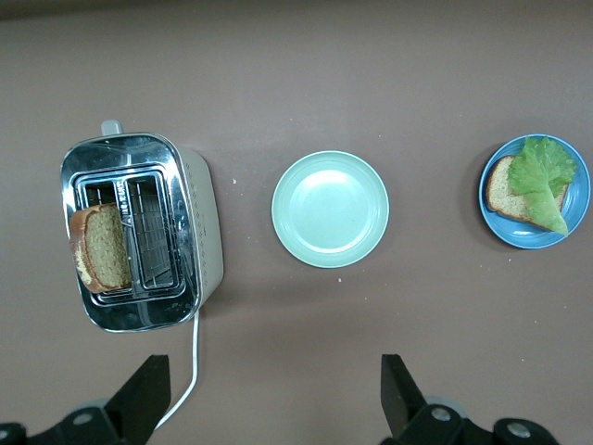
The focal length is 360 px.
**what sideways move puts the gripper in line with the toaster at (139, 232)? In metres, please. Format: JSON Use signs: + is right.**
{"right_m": -0.190}

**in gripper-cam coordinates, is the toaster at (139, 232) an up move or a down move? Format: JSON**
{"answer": "up"}

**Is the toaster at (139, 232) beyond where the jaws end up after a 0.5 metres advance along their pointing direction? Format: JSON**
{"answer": false}

